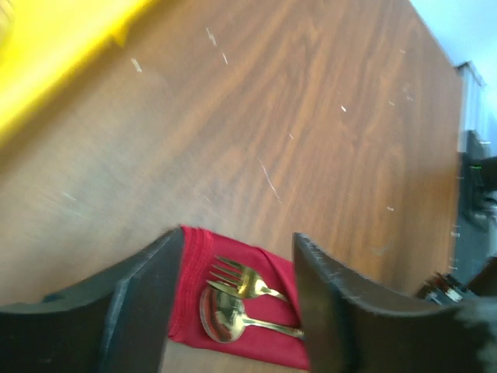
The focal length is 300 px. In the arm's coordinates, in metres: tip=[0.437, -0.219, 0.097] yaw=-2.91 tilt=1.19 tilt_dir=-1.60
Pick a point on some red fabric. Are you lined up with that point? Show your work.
Red fabric: pixel (259, 343)
Going straight down, the gripper lands at: (175, 250)
Gap right in the picture ≈ 0.068 m
Gap up in the picture ≈ -0.068 m
Picture right, in the arm's axes = (cos(yaw), sin(yaw)) = (cos(-2.91), sin(-2.91)) = (-0.973, -0.230)
Picture up, in the arm's axes = (-sin(yaw), cos(yaw)) = (0.230, -0.973)
Move = gap right × picture right + gap up × picture up = 0.068 × (-0.973, -0.230) + (-0.068) × (0.230, -0.973) = (-0.082, 0.051) m
New position = tip + move = (0.437, -0.219) + (-0.082, 0.051) = (0.355, -0.168) m
Distance to move = √((-0.082)² + 0.051²) = 0.097 m
Lined up (within 0.02 m)? 0.097 ≥ 0.02, so no
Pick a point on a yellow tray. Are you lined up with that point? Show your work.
Yellow tray: pixel (56, 34)
Going straight down, the gripper lands at: (175, 250)
Gap right in the picture ≈ -0.094 m
Gap up in the picture ≈ 0.135 m
Picture right, in the arm's axes = (cos(yaw), sin(yaw)) = (cos(-2.91), sin(-2.91)) = (-0.973, -0.230)
Picture up, in the arm's axes = (-sin(yaw), cos(yaw)) = (0.230, -0.973)
Move = gap right × picture right + gap up × picture up = -0.094 × (-0.973, -0.230) + 0.135 × (0.230, -0.973) = (0.123, -0.110) m
New position = tip + move = (0.437, -0.219) + (0.123, -0.110) = (0.560, -0.329) m
Distance to move = √(0.123² + (-0.110)²) = 0.165 m
Lined up (within 0.02 m)? 0.165 ≥ 0.02, so no
